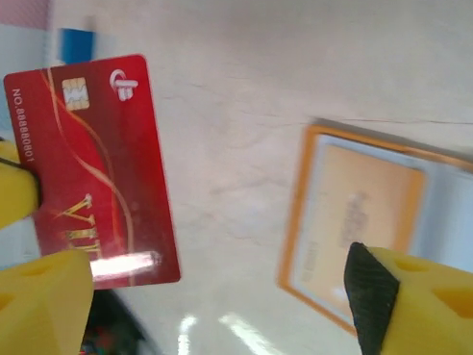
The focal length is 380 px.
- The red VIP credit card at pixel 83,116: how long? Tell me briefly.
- The length of the red VIP credit card at pixel 83,116 is about 83 mm.
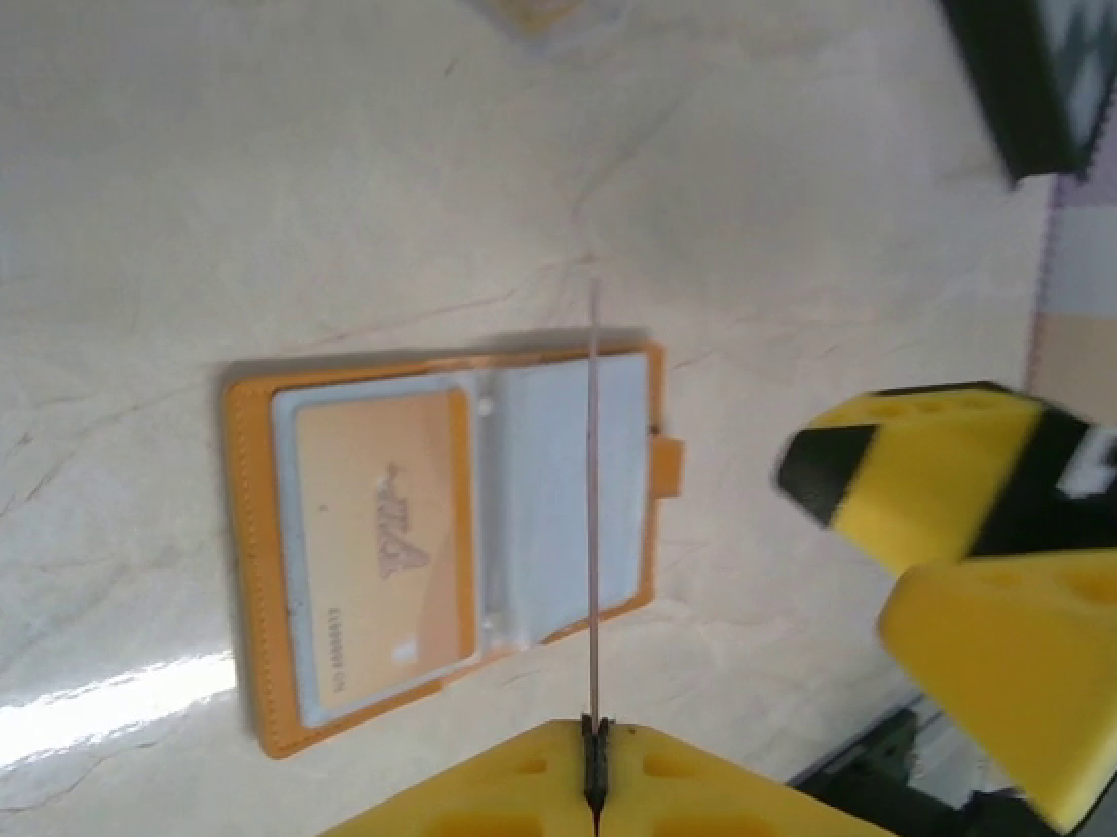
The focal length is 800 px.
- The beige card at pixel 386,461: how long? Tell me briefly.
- The length of the beige card at pixel 386,461 is about 87 mm.
